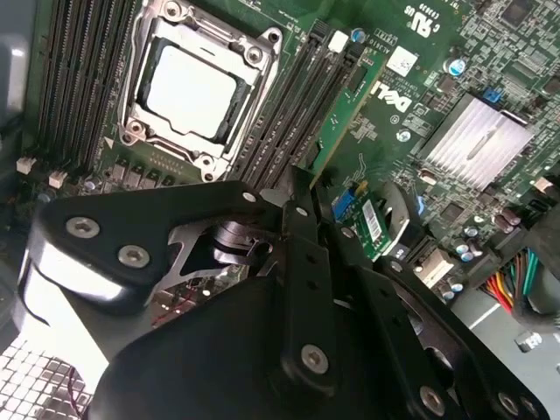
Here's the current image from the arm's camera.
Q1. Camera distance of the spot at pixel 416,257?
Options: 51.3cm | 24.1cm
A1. 24.1cm

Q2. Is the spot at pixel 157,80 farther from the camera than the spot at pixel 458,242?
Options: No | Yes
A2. No

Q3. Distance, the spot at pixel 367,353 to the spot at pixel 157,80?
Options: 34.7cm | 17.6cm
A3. 17.6cm

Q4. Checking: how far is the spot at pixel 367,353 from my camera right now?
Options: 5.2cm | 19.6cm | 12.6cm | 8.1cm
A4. 8.1cm

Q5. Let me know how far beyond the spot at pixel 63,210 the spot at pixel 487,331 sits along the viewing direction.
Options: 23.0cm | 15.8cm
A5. 15.8cm

